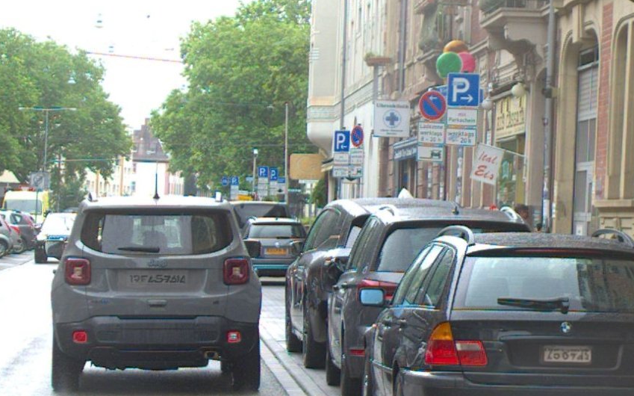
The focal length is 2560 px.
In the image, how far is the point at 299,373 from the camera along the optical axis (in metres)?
23.8

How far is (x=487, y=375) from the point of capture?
564 inches

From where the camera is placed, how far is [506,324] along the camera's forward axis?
566 inches

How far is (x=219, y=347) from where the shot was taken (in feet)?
68.9

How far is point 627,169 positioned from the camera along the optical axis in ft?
105

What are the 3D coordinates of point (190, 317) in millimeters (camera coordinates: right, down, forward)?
(-1038, 975, 20919)

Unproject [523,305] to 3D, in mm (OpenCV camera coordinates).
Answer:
(1161, 606, 14439)

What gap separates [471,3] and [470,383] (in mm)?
35021

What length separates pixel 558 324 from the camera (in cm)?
1426

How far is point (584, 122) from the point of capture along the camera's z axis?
35.7 metres

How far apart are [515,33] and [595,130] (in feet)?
13.2

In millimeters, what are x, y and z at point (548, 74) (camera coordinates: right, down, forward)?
(3480, -1848, 38665)

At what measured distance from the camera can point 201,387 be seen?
21.5 meters

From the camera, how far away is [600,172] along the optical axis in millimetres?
35686
